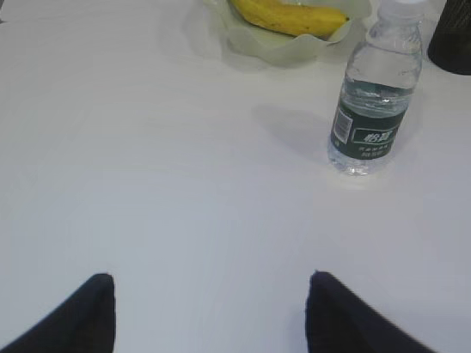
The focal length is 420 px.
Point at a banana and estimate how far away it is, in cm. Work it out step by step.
Location: (272, 15)
Endpoints: (238, 11), (341, 25)
Apparent span = sqrt((341 - 238)^2 + (25 - 11)^2) = 104 px
Actual span: about 13.9 cm
Depth = focal length * actual span / apparent span = 420 * 13.9 / 104 = 56.1 cm
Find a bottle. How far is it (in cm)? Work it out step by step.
Location: (385, 63)
Endpoints: (345, 74), (411, 95)
Apparent span = sqrt((411 - 345)^2 + (95 - 74)^2) = 69 px
Actual span: about 5.5 cm
Depth = focal length * actual span / apparent span = 420 * 5.5 / 69 = 33.5 cm
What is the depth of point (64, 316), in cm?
9.2
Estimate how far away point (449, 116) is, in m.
0.46
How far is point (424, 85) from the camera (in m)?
0.50
